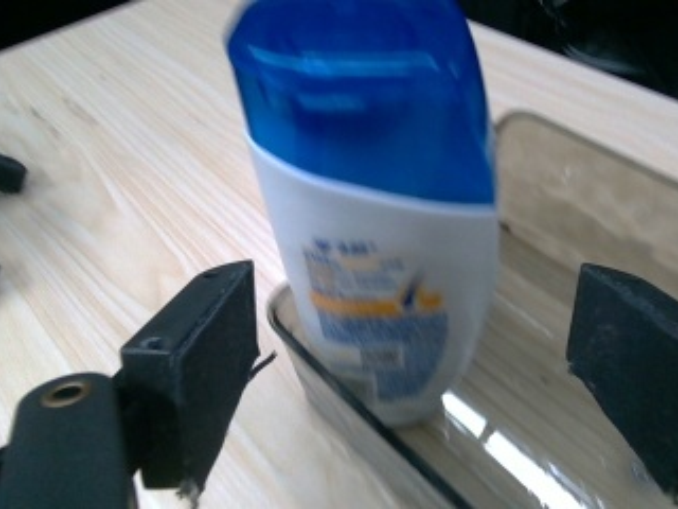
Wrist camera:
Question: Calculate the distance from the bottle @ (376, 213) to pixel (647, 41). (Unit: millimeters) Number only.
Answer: 1589

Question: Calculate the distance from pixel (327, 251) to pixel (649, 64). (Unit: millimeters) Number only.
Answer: 1562

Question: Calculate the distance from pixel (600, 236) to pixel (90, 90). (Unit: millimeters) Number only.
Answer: 387

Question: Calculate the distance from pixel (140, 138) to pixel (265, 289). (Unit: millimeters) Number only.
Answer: 167

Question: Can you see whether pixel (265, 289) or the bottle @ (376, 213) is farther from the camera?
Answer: pixel (265, 289)

